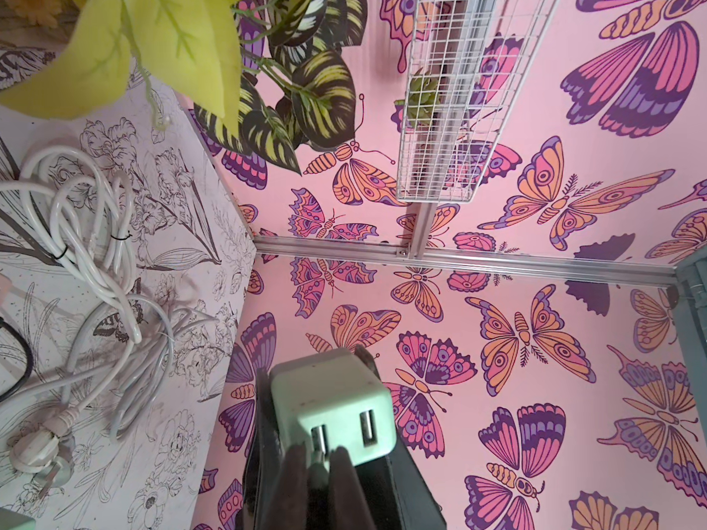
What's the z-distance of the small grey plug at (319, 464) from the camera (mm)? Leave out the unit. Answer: 83
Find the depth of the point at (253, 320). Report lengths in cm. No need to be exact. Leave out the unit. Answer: 81
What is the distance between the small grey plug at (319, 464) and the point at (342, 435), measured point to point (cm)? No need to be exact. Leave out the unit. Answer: 4
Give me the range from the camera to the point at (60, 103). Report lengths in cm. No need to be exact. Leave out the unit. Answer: 9
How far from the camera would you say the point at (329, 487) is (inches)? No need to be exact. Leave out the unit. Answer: 3
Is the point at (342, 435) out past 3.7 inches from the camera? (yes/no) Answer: Yes.
